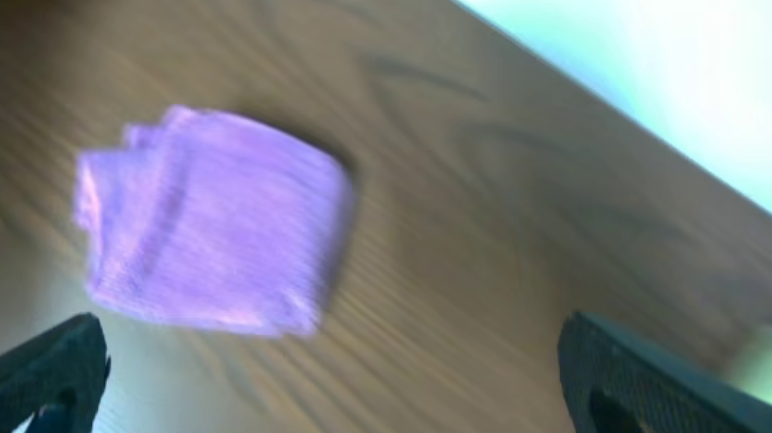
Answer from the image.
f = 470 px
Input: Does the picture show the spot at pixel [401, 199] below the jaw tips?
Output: No.
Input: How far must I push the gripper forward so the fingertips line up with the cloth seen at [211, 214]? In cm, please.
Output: Approx. 17.5 cm.
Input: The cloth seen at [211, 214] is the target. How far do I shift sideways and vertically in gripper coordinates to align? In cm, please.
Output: Move the gripper 6.9 cm left and 6.6 cm down.
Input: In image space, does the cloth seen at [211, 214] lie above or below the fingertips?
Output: In the photo, the cloth seen at [211, 214] is above the fingertips.
